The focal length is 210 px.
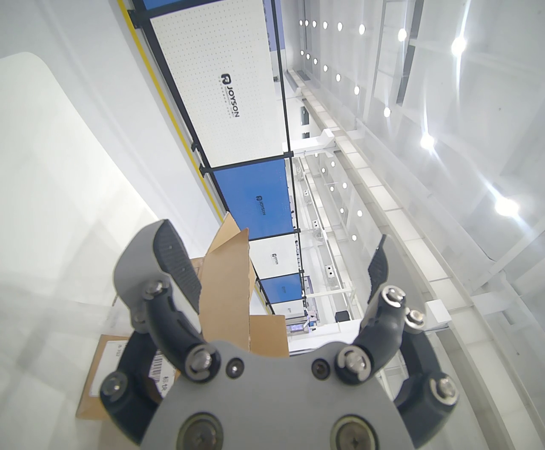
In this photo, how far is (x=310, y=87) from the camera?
8809 mm

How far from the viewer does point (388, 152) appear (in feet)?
18.760

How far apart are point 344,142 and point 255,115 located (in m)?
5.959

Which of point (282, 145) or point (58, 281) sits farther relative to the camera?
point (282, 145)

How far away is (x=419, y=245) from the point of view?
16.467ft

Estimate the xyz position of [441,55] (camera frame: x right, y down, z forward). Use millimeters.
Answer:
(3279, -3413, 3711)

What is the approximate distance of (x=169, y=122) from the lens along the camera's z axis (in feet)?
6.046

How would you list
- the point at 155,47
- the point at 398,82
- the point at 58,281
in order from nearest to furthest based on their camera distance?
1. the point at 58,281
2. the point at 155,47
3. the point at 398,82

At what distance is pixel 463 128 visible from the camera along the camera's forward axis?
3.674 meters

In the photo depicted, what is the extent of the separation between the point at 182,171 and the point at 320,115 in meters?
7.452

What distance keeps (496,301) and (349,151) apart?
18.013 ft

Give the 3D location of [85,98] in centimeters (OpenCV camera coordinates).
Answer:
(-102.1, -66.9, 99.8)

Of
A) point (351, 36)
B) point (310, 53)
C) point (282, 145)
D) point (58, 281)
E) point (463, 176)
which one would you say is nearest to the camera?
point (58, 281)

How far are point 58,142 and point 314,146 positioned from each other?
754.9 cm

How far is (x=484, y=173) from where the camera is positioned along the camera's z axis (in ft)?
11.350

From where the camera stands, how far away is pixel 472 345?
11.963ft

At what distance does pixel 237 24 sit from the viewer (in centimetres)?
159.1

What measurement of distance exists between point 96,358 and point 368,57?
779.8cm

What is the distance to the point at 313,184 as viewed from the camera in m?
7.989

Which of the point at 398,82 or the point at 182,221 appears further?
the point at 398,82

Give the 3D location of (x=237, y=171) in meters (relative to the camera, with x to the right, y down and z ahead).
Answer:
(-0.497, -0.670, 2.520)

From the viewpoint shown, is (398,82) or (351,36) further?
(351,36)

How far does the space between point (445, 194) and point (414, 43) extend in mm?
3505
